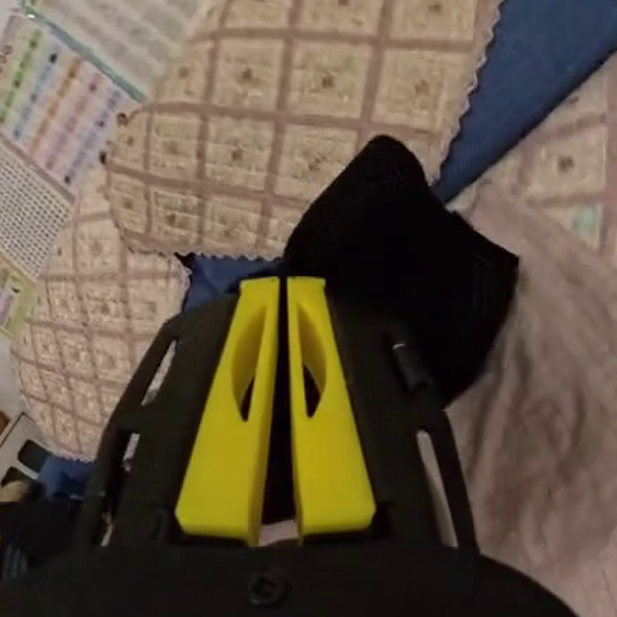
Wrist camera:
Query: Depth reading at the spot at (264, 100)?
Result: Roughly 32.8in
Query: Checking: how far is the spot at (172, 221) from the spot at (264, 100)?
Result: Roughly 16.9in
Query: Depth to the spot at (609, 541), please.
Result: Roughly 10.8in
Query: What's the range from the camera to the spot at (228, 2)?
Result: Roughly 31.0in
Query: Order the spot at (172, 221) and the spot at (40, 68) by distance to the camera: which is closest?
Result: The spot at (172, 221)
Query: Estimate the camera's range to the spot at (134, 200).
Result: Roughly 42.9in
